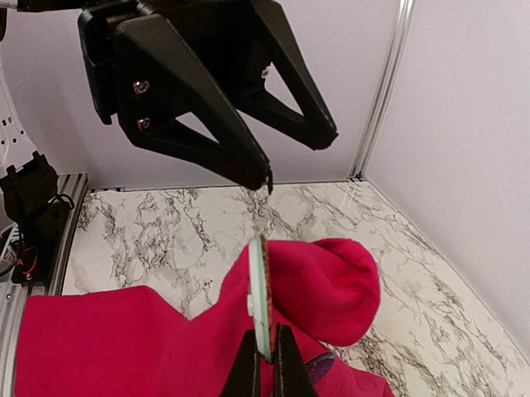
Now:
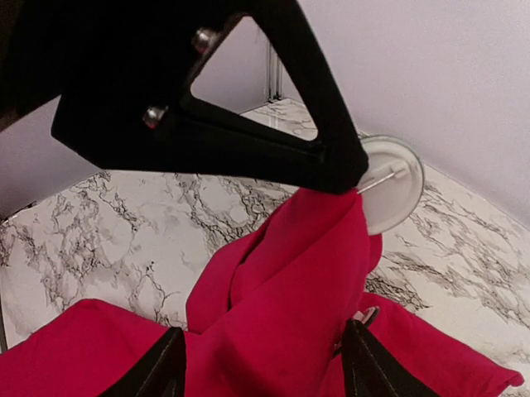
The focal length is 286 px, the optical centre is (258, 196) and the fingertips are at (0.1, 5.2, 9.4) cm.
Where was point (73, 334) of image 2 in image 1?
[125, 308]
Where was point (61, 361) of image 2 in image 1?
[106, 323]
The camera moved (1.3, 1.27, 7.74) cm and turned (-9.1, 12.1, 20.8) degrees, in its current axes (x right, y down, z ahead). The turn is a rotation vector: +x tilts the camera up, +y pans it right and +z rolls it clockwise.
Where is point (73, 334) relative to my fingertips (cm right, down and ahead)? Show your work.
Match in image 1: (125, 308)
Lens distortion: too large to triangulate
Estimated depth: about 23.6 cm
Right of the camera: about -19.8 cm
Down from the camera: about 14.8 cm
Offset = (right, down, depth) - fingertips = (-19.8, 14.8, 23.6) - (0.1, 5.2, 9.4) = (-19.9, 9.6, 14.2) cm
Would closing now pinch that exact spot? no
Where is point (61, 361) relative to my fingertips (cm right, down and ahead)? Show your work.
Match in image 1: (106, 323)
Lens distortion: too large to triangulate
Estimated depth: about 21.1 cm
Right of the camera: about -20.3 cm
Down from the camera: about 17.0 cm
Offset = (right, down, depth) - fingertips = (-20.3, 17.0, 21.1) - (0.1, 5.2, 9.4) = (-20.4, 11.8, 11.7) cm
Would closing now pinch that exact spot? no
